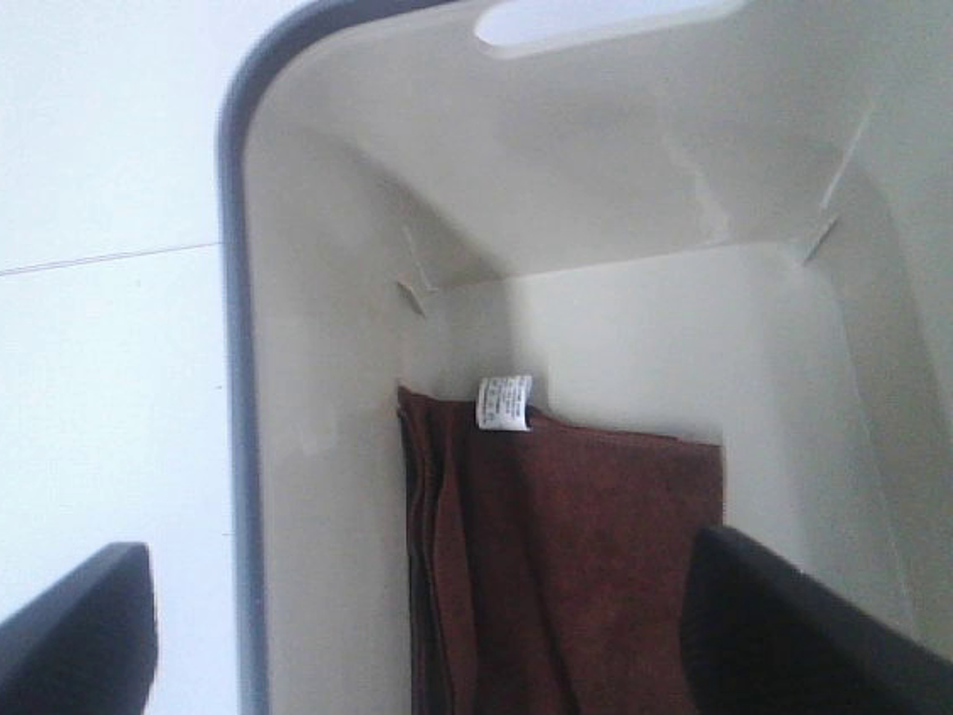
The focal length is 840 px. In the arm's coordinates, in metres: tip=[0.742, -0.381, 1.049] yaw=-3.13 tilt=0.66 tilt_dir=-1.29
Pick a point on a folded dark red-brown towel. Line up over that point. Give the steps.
Folded dark red-brown towel: at (564, 593)
Spot straight below the gripper: (521, 605)
Offset right in the picture ≈ 0.019 m
Offset up in the picture ≈ 0.005 m
Picture right, in the arm's axes = (cos(yaw), sin(yaw)) = (cos(-3.13), sin(-3.13)) = (-1.000, -0.012)
Picture up, in the arm's axes = (-sin(yaw), cos(yaw)) = (0.012, -1.000)
Move = offset right · picture right + offset up · picture up = 0.019 · (-1.000, -0.012) + 0.005 · (0.012, -1.000) = (-0.019, -0.005) m
Target = tip + move = (0.742, -0.381) + (-0.019, -0.005) = (0.723, -0.386) m
Distance to move = √((-0.019)² + (-0.005)²) = 0.01965 m
Lined up already (within 0.02 m)? 0.01965 < 0.02, so yes
